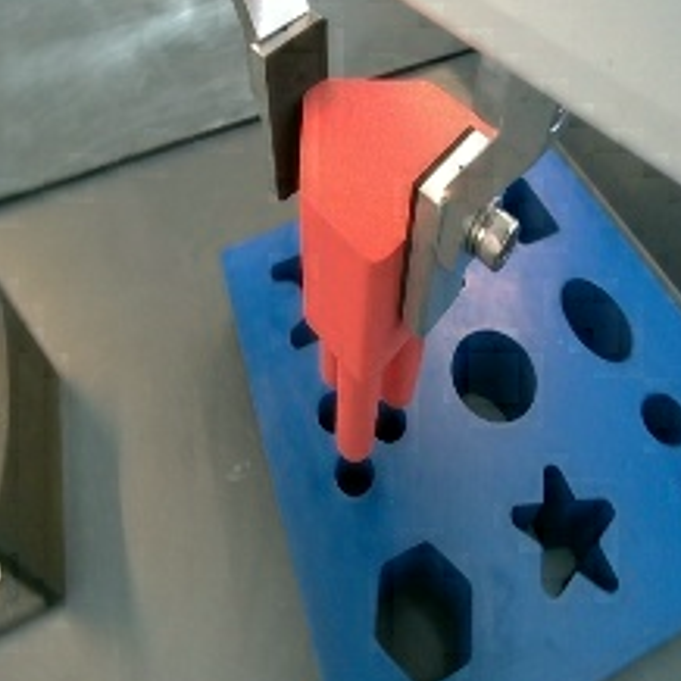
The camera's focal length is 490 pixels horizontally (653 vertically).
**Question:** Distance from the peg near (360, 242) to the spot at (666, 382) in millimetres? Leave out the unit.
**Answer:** 208

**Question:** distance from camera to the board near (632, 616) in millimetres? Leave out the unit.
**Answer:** 200

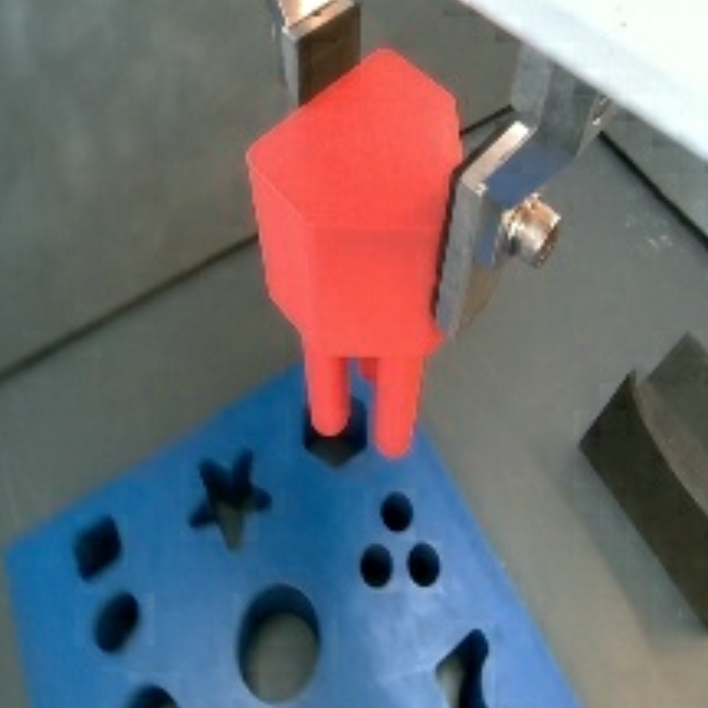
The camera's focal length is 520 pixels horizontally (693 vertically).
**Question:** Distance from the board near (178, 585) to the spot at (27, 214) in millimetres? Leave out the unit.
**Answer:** 233

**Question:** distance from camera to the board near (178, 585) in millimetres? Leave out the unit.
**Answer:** 273

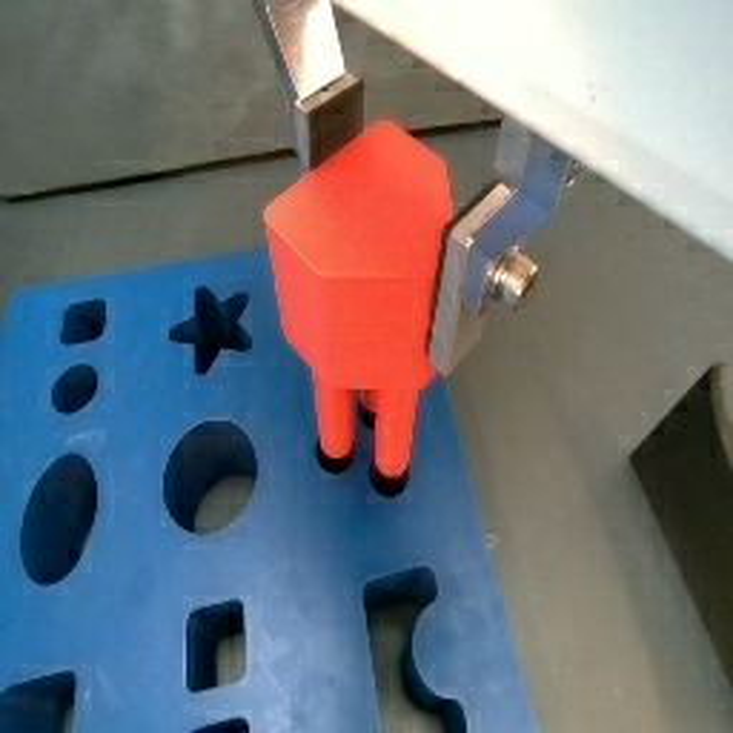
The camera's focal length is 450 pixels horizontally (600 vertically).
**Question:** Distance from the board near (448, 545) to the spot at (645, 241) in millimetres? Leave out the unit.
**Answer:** 278

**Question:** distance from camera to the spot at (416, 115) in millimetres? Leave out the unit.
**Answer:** 391

